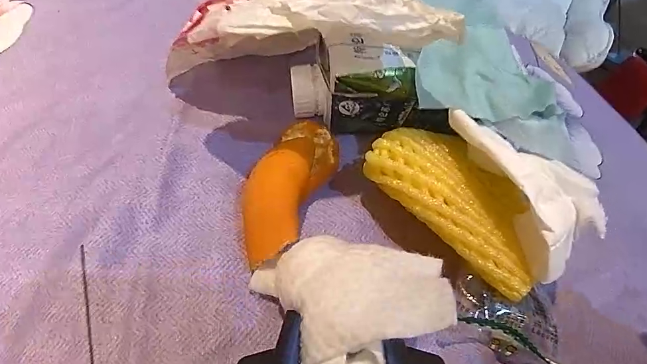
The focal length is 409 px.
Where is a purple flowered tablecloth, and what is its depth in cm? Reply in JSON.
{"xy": [8, 182], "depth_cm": 13.8}
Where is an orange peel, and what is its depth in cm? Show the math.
Position in the image: (283, 186)
Edges: (247, 175), (302, 206)
Apparent size = √((302 − 247)² + (206 − 175)²) = 63 px
True size ≈ 2.5 cm
Depth = focal length × true size / apparent size = 409 × 2.5 / 63 = 16.2 cm
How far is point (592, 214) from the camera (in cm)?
14.4
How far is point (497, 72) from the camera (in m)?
0.178
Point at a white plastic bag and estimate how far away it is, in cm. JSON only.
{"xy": [313, 17], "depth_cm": 12.1}
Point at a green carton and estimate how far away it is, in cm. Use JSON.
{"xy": [373, 96], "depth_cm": 17.8}
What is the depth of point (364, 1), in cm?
13.0
